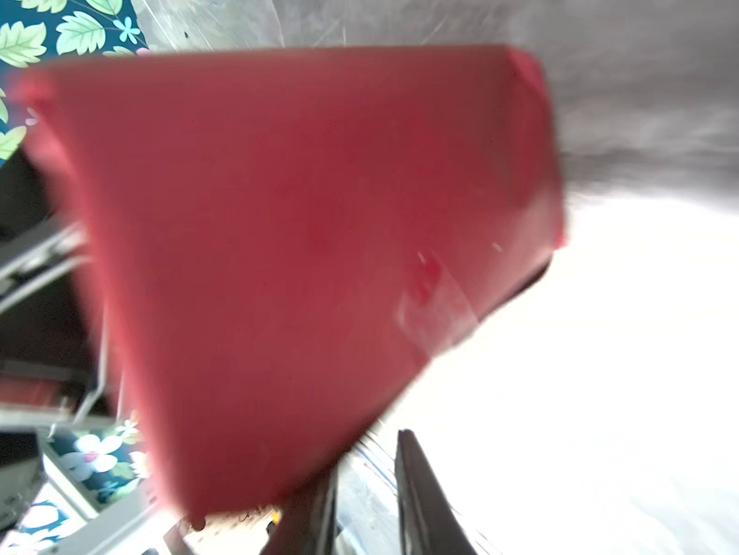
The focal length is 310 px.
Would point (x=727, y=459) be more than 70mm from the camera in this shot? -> Yes
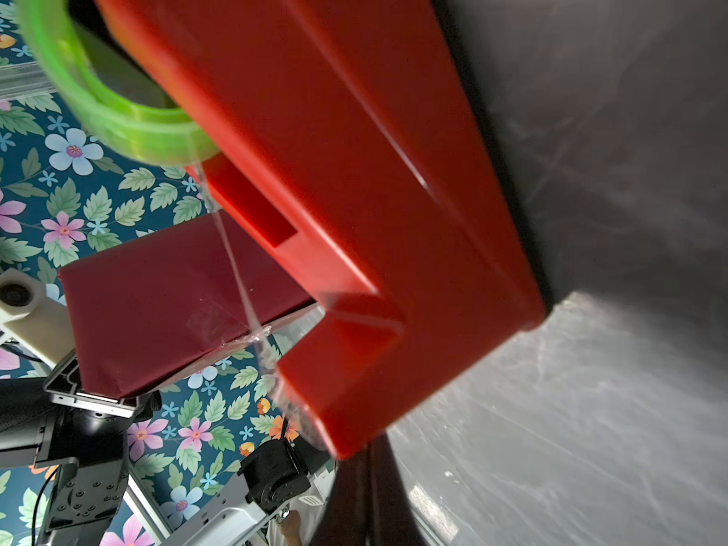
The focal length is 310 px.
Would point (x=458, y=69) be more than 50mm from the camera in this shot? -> Yes
